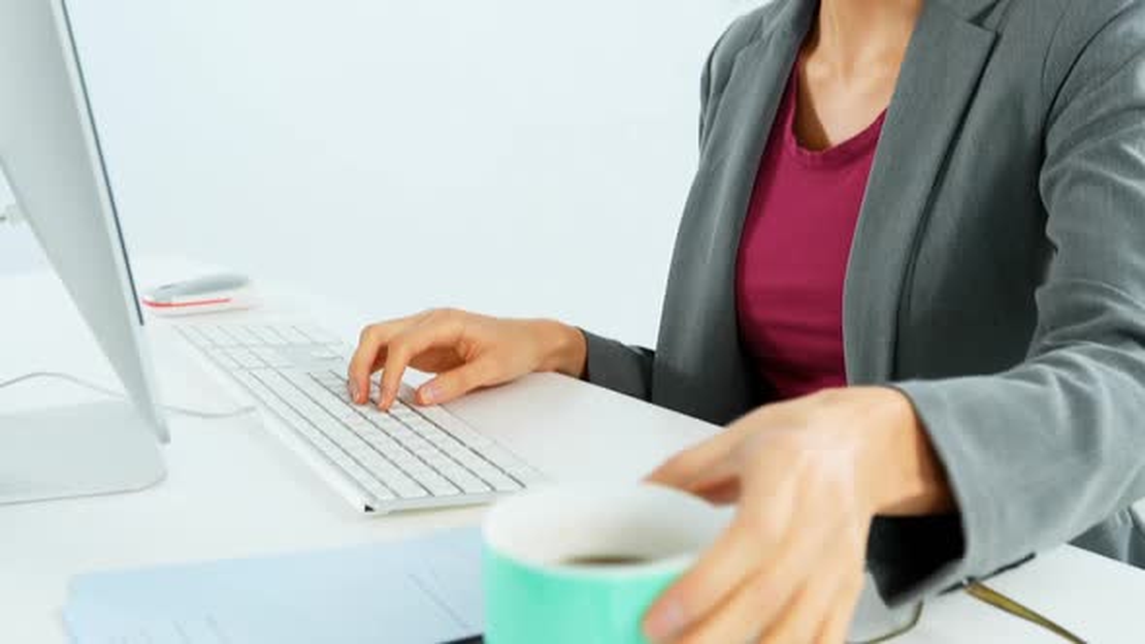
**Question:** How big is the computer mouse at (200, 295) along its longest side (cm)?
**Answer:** At full length, the computer mouse at (200, 295) measures close to 10.1 centimetres.

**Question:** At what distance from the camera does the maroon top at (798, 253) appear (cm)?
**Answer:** From the lens, the maroon top at (798, 253) is about 152.0 centimetres away.

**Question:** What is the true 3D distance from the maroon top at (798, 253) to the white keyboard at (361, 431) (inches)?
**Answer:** From the maroon top at (798, 253) to the white keyboard at (361, 431) it is 16.1 inches.

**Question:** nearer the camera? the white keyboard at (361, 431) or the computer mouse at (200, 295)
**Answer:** Of the white keyboard at (361, 431) and the computer mouse at (200, 295), the lower depth value goes to the white keyboard.

